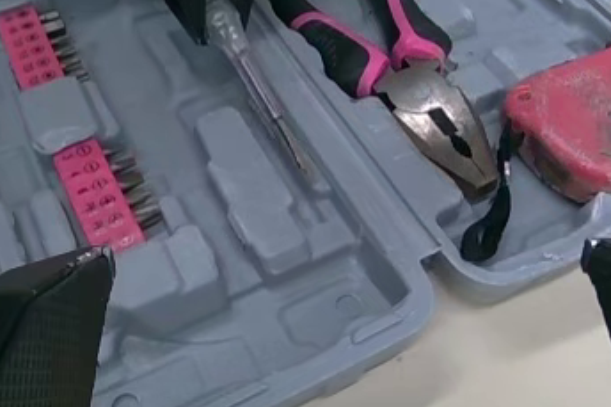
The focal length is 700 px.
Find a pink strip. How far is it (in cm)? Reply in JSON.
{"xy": [91, 187], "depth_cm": 22.6}
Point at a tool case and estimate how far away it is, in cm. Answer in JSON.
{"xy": [276, 285], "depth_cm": 22.2}
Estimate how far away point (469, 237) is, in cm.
22.0
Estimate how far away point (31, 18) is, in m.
0.27
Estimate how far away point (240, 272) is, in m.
0.22
